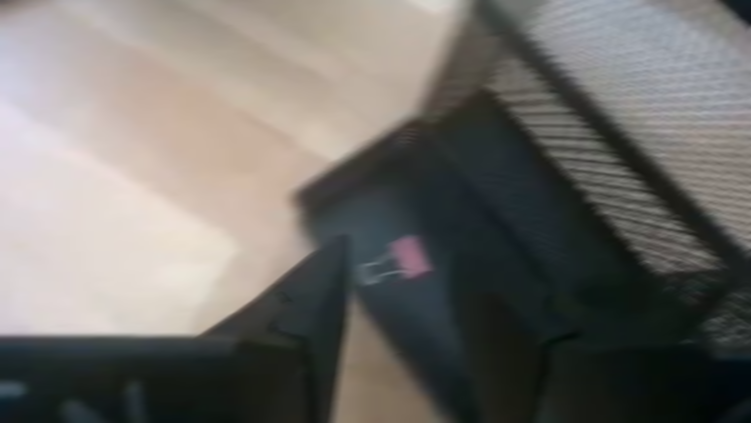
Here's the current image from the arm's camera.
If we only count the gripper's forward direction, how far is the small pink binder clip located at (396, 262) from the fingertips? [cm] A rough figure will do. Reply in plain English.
5 cm forward.

